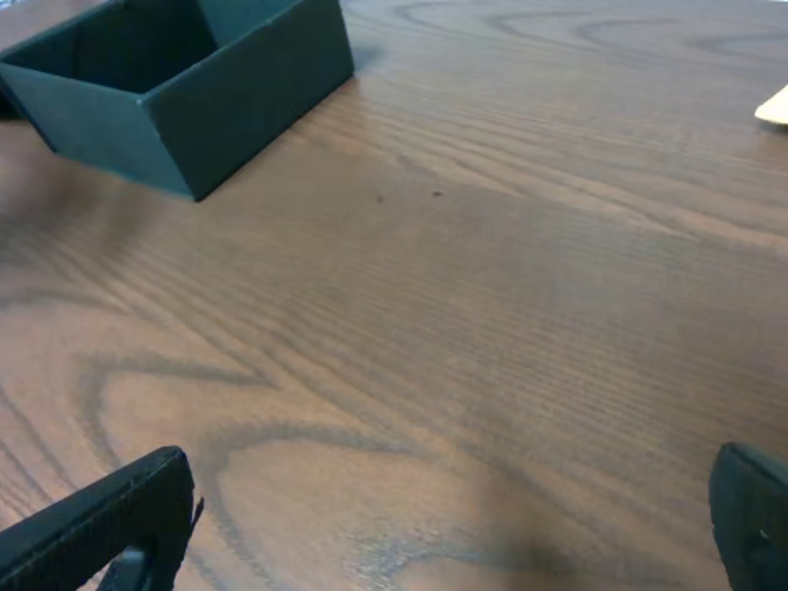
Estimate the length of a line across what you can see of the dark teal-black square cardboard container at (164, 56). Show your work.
True size ≈ 24.1 cm
Edges: (10, 100), (322, 100)
Apparent size = 322 - 10 = 312 px
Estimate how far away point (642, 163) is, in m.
0.351
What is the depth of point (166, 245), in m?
0.352
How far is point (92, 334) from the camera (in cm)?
30.7
